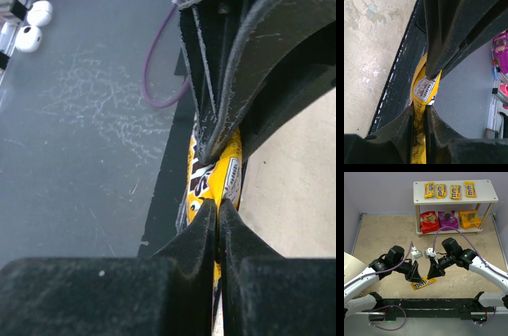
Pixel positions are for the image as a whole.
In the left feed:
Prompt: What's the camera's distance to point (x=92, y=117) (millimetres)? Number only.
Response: 502

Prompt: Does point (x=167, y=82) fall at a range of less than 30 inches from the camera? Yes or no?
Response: Yes

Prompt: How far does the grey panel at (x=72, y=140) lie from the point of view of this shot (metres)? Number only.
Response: 0.511

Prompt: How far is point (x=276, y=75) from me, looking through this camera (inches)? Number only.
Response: 5.0

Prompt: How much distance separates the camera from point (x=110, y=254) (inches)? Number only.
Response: 16.6

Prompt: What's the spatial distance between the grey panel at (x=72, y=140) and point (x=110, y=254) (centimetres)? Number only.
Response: 19.6

